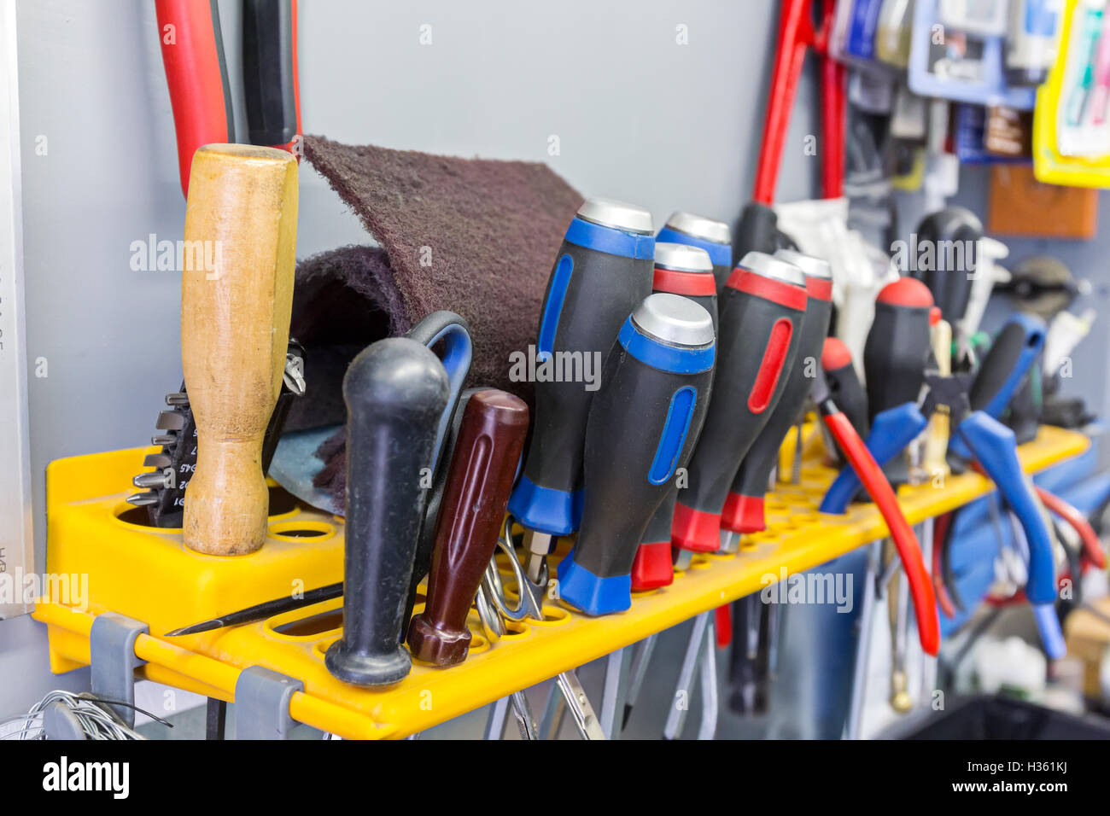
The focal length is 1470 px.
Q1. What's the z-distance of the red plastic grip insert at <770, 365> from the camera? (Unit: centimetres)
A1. Approximately 51.6 cm.

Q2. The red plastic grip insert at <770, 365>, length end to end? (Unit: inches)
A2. Approximately 1.4 in.

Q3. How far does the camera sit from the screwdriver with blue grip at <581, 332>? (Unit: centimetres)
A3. Approximately 48.1 cm.

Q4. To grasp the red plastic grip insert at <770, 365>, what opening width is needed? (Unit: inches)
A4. Approximately 0.3 in.

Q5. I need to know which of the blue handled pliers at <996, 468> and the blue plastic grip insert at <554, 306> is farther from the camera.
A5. The blue handled pliers.

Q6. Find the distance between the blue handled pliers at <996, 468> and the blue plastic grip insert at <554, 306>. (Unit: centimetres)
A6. Approximately 28.8 cm.

